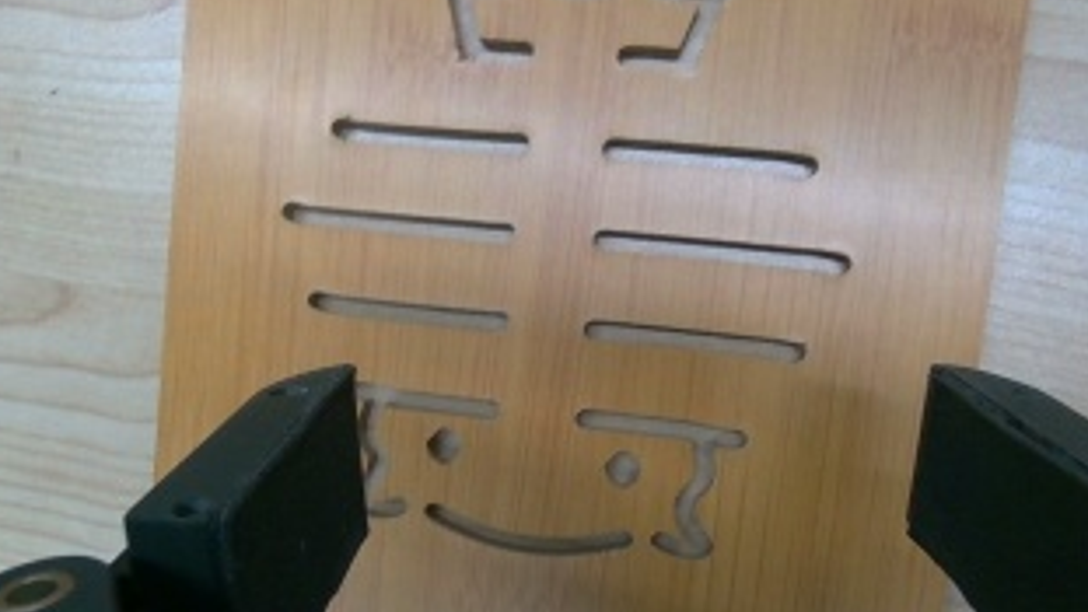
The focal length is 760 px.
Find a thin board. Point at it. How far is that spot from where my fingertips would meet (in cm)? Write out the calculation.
Where the fingertips would meet: at (636, 407), depth ≈ 11.2 cm
Thin board: at (589, 180), depth ≈ 12.9 cm
Forward = object depth - fingertip depth = 12.9 - 11.2 = 1.7 cm
Right of the fingertips ≈ -0.6 cm
Down from the fingertips ≈ -3.8 cm
Distance = √(forward² + right² + down²) = √(1.7² + (-0.6)² + (-3.8)²) = 4.2 cm
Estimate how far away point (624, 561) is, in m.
0.131
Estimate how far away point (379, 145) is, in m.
0.134
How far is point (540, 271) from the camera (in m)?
0.131
